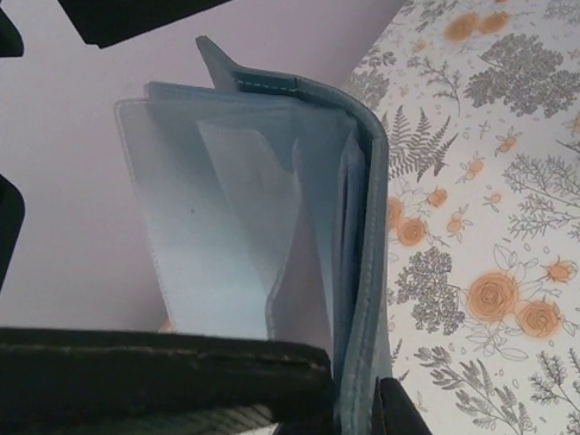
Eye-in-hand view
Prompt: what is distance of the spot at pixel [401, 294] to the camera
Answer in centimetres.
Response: 43.7 cm

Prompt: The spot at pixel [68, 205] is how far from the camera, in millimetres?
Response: 600 mm

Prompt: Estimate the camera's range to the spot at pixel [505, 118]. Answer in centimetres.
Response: 45.2 cm

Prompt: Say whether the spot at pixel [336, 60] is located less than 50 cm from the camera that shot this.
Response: Nope

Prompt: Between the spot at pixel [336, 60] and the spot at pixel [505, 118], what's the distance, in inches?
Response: 11.5 in

